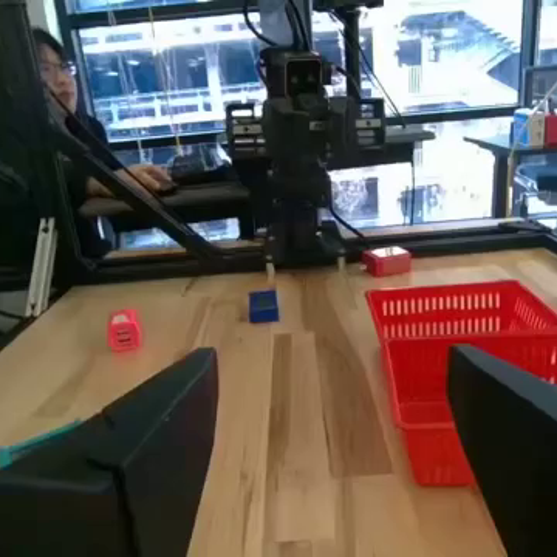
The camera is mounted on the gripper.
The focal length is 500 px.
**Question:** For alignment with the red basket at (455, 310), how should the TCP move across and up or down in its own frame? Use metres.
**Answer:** right: 0.153 metres, then down: 0.153 metres

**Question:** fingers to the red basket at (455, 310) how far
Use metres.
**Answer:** roughly 0.426 metres

